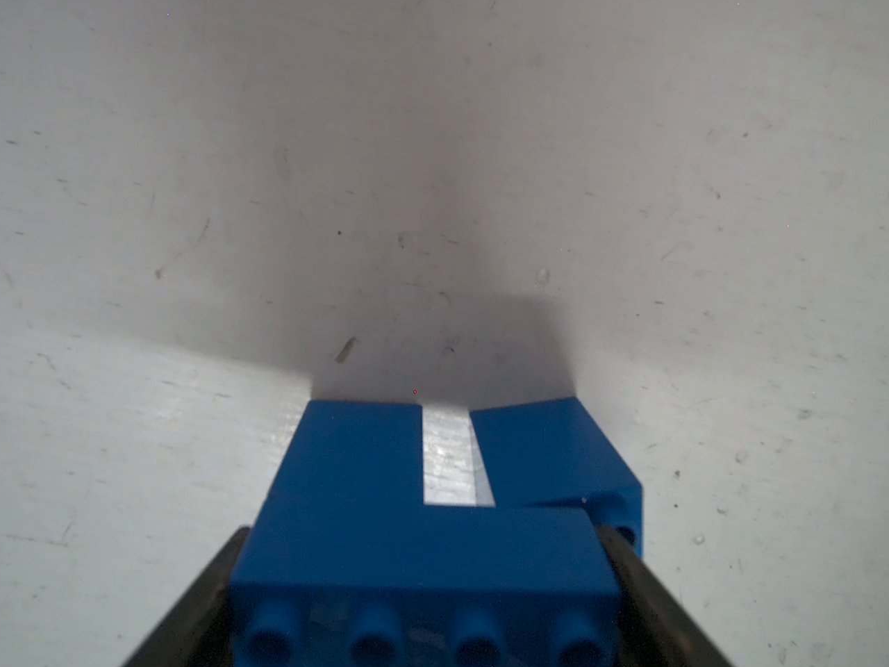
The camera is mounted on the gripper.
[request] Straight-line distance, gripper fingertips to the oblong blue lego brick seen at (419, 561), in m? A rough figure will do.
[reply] 0.02 m
